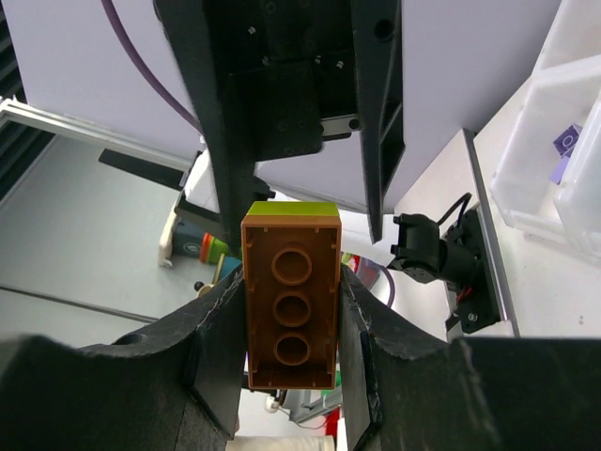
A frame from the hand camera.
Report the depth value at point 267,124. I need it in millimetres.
About 187 millimetres from the camera.
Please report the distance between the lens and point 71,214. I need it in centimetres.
Its depth is about 269 centimetres.
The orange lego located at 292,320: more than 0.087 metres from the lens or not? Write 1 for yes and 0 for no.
1
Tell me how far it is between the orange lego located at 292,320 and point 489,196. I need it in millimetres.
Somewhere around 563 millimetres.
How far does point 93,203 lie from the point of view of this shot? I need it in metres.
The camera is 2.76 metres from point 93,203.
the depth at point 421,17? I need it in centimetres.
Somewhere near 58 centimetres.
